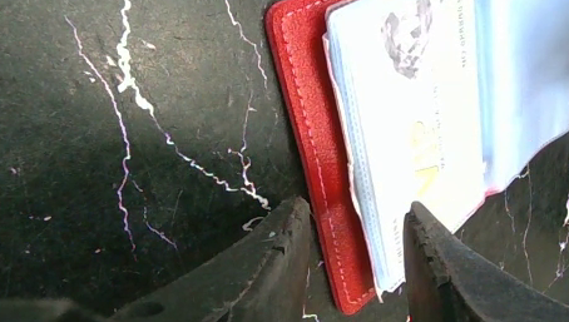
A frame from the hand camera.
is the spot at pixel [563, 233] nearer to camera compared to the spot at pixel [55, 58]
No.
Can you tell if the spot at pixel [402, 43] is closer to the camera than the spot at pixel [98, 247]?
No.
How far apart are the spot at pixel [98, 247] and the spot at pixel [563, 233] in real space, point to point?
Approximately 252mm.
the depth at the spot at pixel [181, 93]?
Approximately 125mm.
